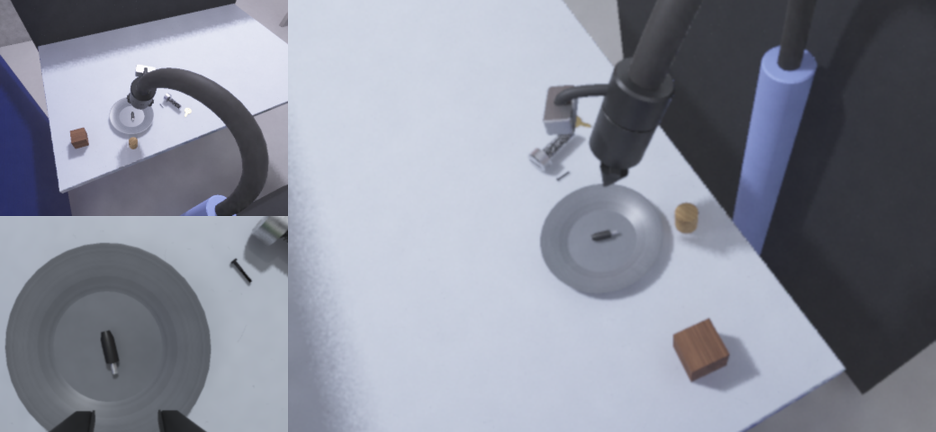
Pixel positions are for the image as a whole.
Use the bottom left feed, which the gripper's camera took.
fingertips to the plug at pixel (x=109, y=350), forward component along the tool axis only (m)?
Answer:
0.108 metres
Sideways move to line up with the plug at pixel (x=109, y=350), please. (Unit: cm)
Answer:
1.4 centimetres left
